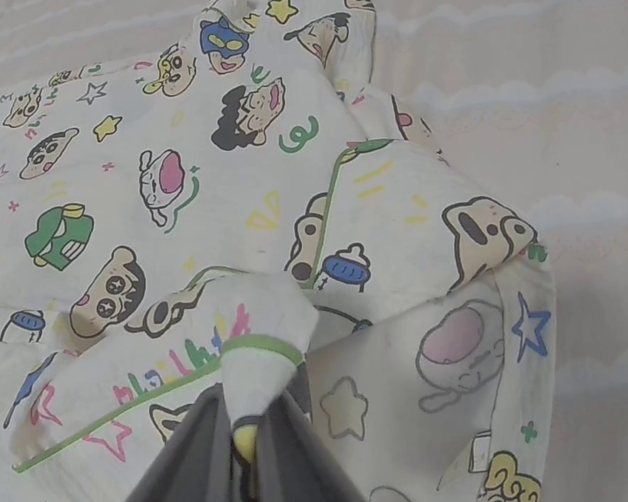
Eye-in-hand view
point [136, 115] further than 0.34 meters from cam No.
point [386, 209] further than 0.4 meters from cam No.
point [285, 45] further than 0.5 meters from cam No.
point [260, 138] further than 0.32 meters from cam No.
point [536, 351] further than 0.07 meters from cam Yes.
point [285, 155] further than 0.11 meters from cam Yes.
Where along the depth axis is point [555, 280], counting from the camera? Around 0.161 meters.
